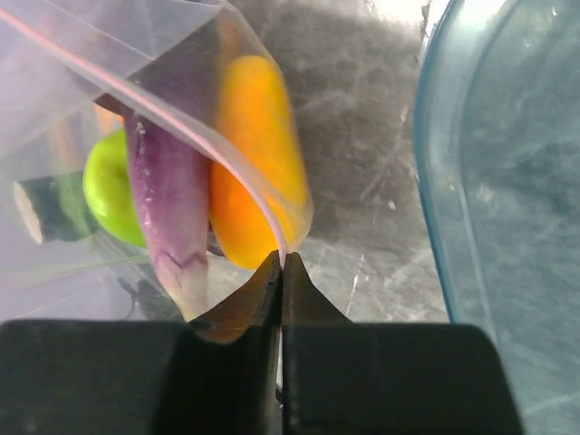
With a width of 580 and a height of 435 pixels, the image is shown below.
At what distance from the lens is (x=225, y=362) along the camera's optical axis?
4.6 cm

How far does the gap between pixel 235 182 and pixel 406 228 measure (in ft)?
0.369

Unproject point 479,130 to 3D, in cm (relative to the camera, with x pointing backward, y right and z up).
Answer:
(-18.0, 9.3, 4.4)

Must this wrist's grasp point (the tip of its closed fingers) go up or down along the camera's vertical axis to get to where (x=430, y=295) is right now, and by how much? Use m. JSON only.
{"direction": "down", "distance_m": 0.033}

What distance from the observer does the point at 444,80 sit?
184 mm

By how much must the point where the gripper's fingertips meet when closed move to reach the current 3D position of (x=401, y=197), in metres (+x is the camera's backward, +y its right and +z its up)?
(-0.071, 0.070, 0.030)

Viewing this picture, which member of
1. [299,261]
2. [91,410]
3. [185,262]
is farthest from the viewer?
[185,262]

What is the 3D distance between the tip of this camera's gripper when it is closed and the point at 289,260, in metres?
0.020

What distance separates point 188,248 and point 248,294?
0.089 metres

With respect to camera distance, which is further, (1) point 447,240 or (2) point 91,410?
(1) point 447,240

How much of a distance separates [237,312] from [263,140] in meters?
0.117

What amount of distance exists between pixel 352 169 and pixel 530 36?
0.381ft

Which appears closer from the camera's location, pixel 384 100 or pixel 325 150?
pixel 384 100

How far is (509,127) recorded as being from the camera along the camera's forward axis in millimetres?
171

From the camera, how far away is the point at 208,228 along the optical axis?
191 millimetres

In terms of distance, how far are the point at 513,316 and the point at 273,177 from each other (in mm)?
154

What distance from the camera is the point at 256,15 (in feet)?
0.826

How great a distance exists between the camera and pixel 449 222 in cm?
20.5

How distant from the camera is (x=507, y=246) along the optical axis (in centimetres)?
18.8

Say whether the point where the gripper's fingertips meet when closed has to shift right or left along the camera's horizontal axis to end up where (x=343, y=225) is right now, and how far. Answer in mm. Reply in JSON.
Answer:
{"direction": "right", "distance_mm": 39}

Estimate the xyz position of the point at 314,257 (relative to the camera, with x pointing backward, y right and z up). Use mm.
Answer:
(-289, 14, -34)

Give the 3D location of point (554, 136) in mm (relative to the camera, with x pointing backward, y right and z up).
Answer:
(-160, 117, 36)

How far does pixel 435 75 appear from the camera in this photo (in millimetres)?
186

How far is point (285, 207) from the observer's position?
0.601 ft

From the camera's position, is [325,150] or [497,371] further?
[325,150]

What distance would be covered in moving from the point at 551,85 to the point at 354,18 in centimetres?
10.9

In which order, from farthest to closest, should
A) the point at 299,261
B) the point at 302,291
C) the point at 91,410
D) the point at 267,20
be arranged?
the point at 267,20
the point at 299,261
the point at 302,291
the point at 91,410
